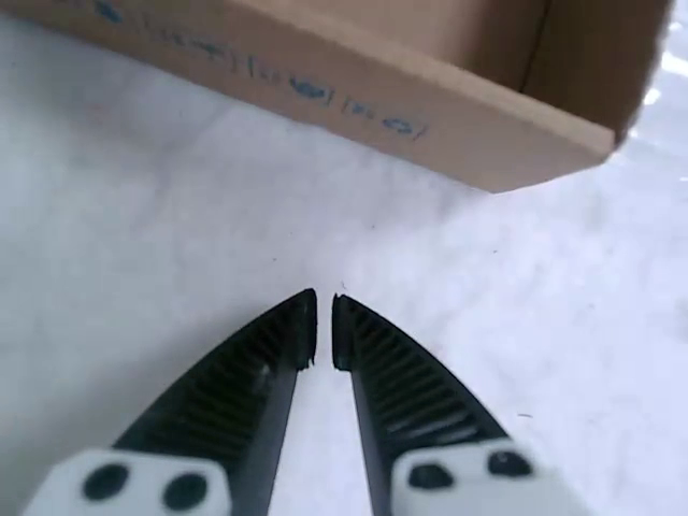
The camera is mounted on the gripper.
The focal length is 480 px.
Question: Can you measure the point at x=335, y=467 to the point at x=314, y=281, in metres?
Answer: roughly 0.061 metres

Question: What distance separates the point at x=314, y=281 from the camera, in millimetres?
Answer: roughly 162 millimetres

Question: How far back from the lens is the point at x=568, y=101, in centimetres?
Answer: roughly 13.1 centimetres

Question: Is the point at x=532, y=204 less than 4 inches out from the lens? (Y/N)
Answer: N

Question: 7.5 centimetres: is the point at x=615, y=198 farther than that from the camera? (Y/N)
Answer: Y

